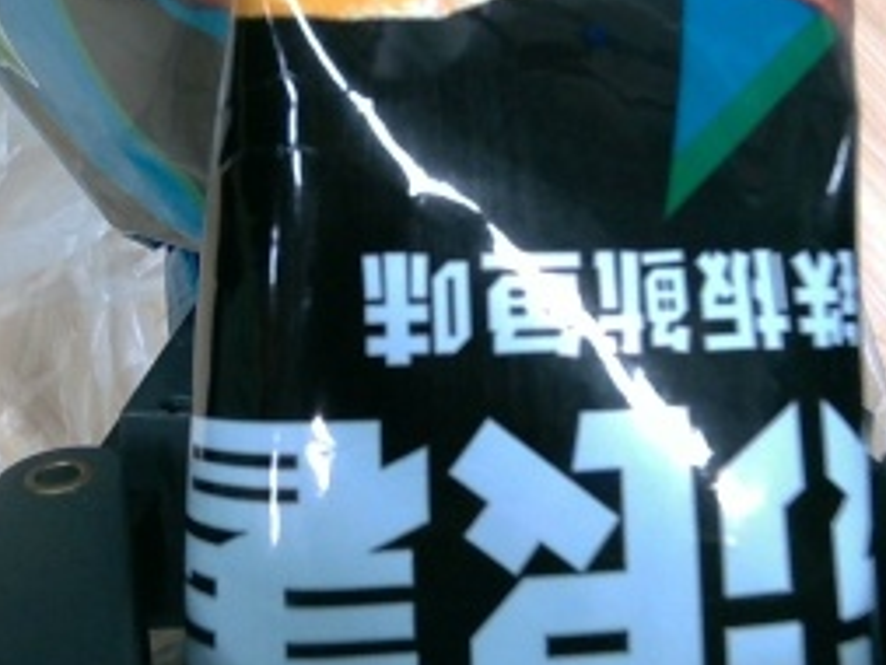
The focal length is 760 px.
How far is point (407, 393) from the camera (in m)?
0.059
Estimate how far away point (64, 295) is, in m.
0.235
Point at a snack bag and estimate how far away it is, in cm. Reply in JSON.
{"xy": [534, 460], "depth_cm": 5.9}
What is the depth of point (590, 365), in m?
0.060
